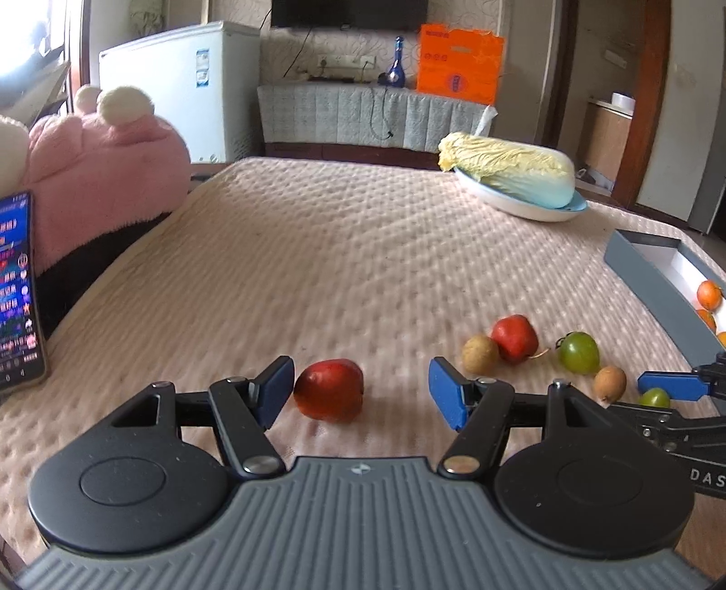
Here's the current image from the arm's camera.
Operator: Guess how far the pink plush toy at (105, 182) is from the lens. [m] Just the number.
Robot: 0.222
Operator: What is the depth value of the red fruit at (329, 390) (m)? Just the number.
Robot: 0.143
Operator: what depth is the surface at (128, 131) at
[m] Just the number.
Robot: 0.240
Operator: Say the depth of the surface at (568, 152). [m] Just the number.
Robot: 2.963
Operator: What's the depth to the surface at (267, 73) (m)? Just the number.
Robot: 1.795
